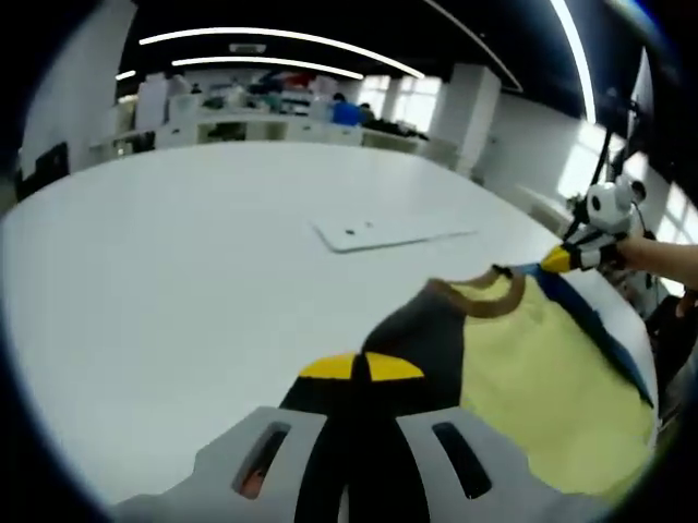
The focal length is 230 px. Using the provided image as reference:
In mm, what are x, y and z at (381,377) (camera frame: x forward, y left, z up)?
(85, -9, -49)

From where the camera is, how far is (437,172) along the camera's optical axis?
0.73 metres

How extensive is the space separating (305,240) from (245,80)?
6019 millimetres

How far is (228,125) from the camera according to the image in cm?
326.1

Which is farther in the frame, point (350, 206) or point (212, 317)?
point (350, 206)

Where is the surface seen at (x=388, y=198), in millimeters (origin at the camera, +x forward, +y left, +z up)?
(365, -50, 92)

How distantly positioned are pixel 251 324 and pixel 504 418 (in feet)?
0.56

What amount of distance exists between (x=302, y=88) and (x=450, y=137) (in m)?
3.81

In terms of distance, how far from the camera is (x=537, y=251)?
359 mm

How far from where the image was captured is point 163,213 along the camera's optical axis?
0.20 m

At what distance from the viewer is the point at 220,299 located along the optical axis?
0.448ft

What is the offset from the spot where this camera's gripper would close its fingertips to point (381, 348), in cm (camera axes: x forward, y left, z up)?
(-0.3, -1.5, -0.1)

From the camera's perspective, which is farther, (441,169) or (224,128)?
(224,128)

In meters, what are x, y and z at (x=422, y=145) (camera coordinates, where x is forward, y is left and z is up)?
(2.333, -0.727, 1.245)

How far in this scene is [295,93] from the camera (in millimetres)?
4510

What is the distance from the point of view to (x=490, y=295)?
0.19m

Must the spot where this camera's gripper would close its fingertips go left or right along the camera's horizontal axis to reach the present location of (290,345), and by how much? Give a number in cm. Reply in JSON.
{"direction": "left", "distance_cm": 3.7}

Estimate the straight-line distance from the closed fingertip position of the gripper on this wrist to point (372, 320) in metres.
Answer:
0.03

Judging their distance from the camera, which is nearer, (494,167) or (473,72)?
(473,72)

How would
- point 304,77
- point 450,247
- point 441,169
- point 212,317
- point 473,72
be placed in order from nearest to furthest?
point 212,317
point 450,247
point 441,169
point 473,72
point 304,77

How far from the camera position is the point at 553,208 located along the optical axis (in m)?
1.39

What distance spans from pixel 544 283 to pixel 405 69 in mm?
5695

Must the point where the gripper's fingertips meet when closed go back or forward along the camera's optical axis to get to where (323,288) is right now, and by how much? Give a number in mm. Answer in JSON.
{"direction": "forward", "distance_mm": 46}

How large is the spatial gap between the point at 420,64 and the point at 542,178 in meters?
3.50

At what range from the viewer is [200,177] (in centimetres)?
30.6

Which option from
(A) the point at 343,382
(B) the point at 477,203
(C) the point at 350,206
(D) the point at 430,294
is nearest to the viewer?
(A) the point at 343,382

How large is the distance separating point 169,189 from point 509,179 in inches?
187.66
